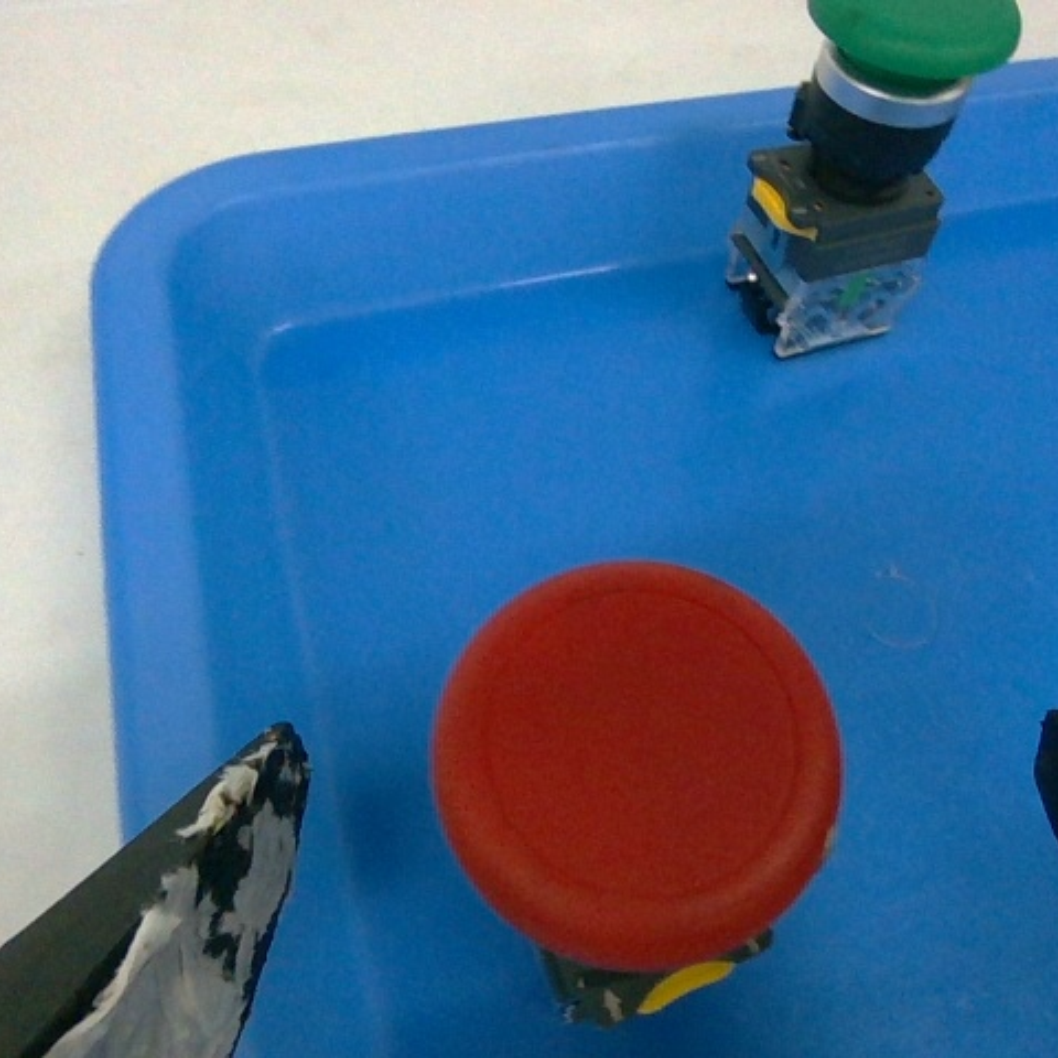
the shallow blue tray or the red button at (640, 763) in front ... the red button
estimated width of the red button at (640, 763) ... 1.5 inches
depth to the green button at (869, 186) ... 7.0 inches
